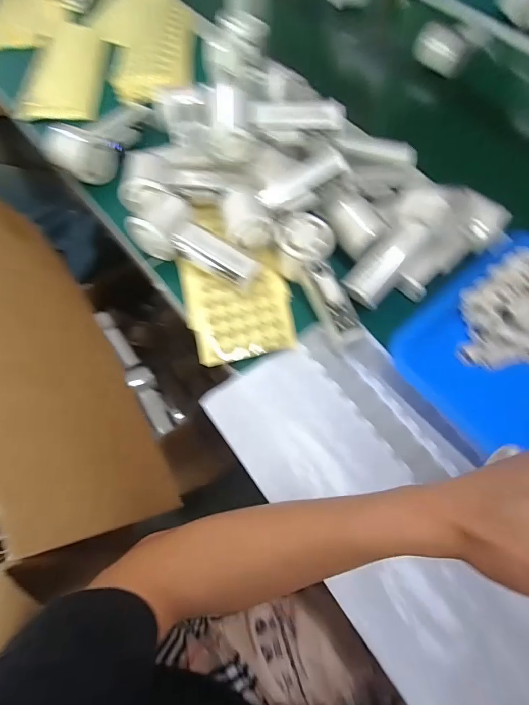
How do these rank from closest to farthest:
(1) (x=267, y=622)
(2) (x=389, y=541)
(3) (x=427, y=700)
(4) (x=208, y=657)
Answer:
1. (2) (x=389, y=541)
2. (3) (x=427, y=700)
3. (4) (x=208, y=657)
4. (1) (x=267, y=622)

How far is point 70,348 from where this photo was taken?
0.436 metres

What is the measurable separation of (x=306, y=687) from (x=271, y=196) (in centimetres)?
52.0

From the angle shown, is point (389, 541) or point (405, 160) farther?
point (405, 160)

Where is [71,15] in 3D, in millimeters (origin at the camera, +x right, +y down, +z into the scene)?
(-358, -627, 708)

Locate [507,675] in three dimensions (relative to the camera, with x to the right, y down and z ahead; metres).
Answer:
(0.193, 0.257, 0.303)

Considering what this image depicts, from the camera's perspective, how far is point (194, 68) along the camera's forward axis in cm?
63.8

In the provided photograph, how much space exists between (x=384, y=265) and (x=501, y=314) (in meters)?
0.133

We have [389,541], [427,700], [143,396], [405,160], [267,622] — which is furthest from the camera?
[143,396]

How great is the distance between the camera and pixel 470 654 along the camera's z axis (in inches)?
12.30

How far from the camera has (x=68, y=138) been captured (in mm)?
480

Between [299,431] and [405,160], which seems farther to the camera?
[405,160]

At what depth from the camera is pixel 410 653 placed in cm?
31.6

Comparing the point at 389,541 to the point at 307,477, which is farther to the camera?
the point at 307,477

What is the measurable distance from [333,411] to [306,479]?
0.239 feet

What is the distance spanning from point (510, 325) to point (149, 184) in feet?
1.417

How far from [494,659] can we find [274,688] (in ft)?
0.692

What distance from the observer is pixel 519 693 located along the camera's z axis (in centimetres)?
29.7

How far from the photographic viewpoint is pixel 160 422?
784 millimetres

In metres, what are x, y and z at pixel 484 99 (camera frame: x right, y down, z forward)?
(0.463, -0.533, 0.801)

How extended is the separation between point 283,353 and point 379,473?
153 mm

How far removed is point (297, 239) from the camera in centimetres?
41.3

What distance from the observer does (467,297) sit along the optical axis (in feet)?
1.378
